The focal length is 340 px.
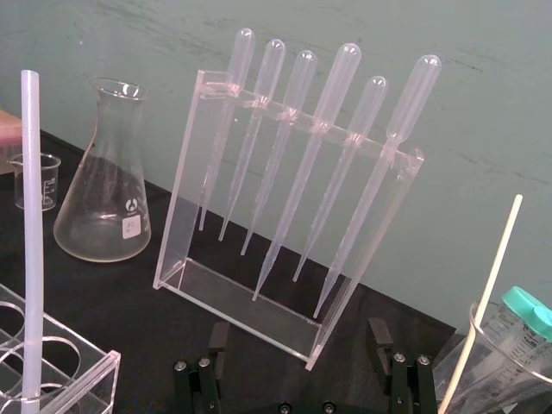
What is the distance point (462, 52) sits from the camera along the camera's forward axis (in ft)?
1.682

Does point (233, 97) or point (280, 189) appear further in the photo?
point (280, 189)

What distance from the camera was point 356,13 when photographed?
54.5 cm

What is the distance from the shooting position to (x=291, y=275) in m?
0.388

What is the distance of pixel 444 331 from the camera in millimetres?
387

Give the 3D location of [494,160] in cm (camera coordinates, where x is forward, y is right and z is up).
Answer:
(54.5, 34.8, 8.4)

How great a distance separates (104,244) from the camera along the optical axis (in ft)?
0.974

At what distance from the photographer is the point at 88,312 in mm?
262

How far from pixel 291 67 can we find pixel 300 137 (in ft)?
0.409

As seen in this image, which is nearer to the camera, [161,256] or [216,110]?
[216,110]

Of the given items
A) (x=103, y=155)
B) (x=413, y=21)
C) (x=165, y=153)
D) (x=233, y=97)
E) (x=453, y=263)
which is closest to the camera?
(x=233, y=97)

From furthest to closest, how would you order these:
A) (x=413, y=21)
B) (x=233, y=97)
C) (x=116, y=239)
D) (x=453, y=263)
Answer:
(x=453, y=263) → (x=413, y=21) → (x=116, y=239) → (x=233, y=97)

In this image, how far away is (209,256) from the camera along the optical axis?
37.2cm

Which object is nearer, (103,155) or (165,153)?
(103,155)

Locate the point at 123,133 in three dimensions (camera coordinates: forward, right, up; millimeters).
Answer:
(273, -126, 64)

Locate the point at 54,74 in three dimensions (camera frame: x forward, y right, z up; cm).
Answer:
(79.5, -53.1, 32.6)

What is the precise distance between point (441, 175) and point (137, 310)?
20.37 inches

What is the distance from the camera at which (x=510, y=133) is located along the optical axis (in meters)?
0.526

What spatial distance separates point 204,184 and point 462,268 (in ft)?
1.752

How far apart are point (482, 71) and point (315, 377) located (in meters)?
0.506

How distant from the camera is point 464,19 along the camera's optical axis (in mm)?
499

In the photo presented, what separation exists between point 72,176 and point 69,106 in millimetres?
504

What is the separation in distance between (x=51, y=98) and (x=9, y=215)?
642mm
